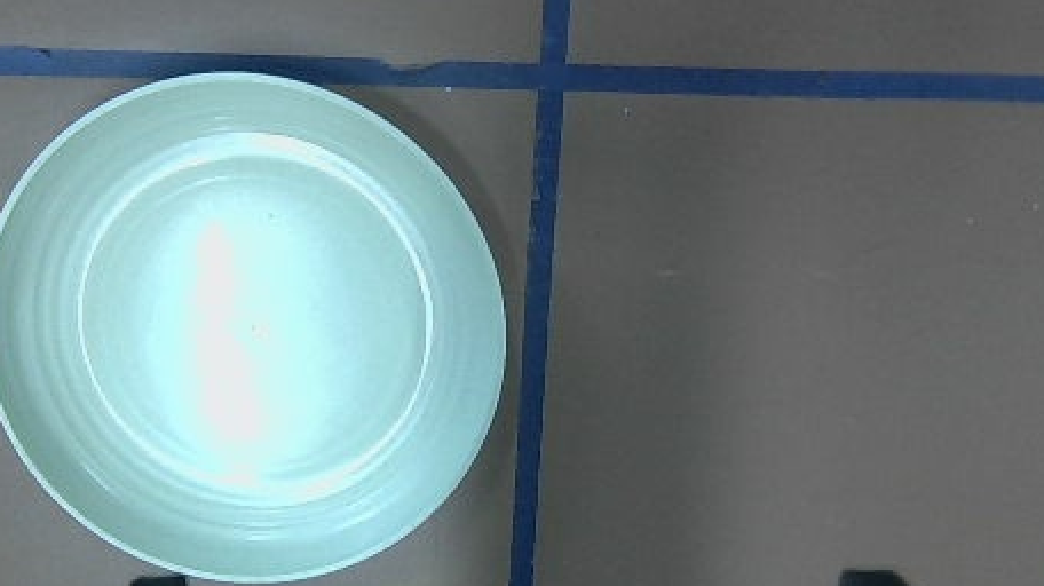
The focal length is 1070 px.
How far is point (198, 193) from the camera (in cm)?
40.4
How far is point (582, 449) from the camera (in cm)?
44.1
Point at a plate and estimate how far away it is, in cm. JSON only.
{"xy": [241, 301], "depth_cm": 41.7}
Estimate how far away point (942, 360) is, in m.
0.43
